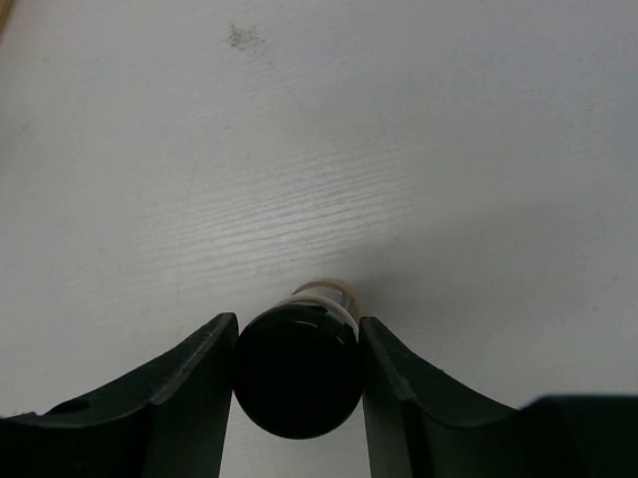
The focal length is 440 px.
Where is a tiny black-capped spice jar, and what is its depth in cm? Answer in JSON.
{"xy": [299, 374], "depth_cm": 12.5}
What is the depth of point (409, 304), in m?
0.23
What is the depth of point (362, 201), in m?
0.23
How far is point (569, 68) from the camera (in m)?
0.22
